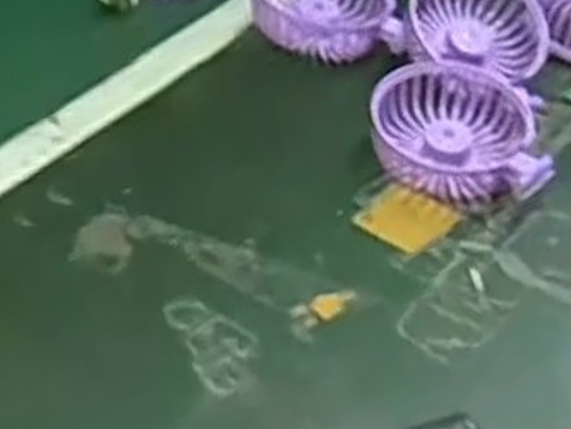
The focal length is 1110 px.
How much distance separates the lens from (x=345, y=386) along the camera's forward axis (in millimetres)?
511

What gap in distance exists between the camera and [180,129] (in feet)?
2.113

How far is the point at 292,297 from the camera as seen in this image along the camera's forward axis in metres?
0.550

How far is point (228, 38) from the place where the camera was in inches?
27.91

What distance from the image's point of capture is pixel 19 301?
1.743ft

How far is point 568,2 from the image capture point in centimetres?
71.4

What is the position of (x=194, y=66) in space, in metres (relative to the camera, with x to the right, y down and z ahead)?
(-0.054, -0.089, 0.680)

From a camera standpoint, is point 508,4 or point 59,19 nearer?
point 508,4

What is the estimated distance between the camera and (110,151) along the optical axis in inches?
24.59

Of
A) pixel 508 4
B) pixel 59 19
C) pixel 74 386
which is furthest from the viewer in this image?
pixel 59 19

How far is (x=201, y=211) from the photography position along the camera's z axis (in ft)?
1.945

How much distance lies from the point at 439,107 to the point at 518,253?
0.108 m

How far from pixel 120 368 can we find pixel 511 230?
0.742 feet

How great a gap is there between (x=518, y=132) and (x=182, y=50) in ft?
0.711

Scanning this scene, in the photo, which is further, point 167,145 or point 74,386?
point 167,145

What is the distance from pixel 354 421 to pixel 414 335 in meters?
0.069

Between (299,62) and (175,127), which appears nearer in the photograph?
(175,127)

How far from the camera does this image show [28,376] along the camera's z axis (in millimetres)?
500

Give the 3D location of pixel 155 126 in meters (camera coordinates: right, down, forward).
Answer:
(-0.073, -0.050, 0.643)

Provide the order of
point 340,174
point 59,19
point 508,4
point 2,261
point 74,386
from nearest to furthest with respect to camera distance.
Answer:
point 74,386, point 2,261, point 340,174, point 508,4, point 59,19

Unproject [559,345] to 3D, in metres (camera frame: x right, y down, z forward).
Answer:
(0.135, 0.065, 0.539)

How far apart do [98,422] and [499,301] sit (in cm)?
20.8

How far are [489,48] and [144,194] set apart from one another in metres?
0.247
